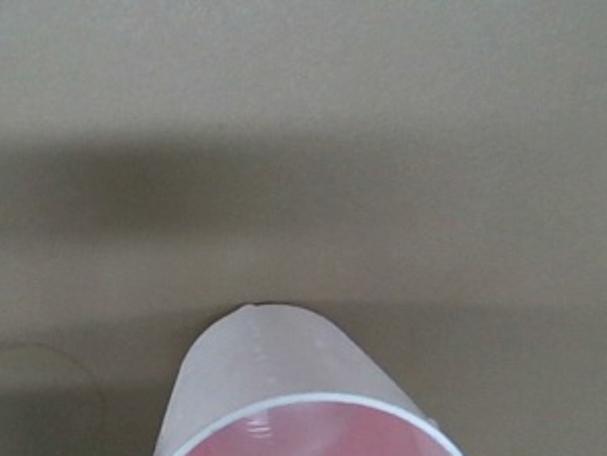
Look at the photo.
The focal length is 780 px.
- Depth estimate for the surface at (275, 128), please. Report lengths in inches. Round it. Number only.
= 9
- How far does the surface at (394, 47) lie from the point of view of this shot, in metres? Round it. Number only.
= 0.22
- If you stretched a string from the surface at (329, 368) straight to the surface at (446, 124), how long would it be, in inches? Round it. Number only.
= 3
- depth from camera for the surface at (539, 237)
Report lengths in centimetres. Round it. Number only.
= 24
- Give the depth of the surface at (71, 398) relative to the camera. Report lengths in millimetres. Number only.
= 233
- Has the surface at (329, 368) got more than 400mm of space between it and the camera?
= no
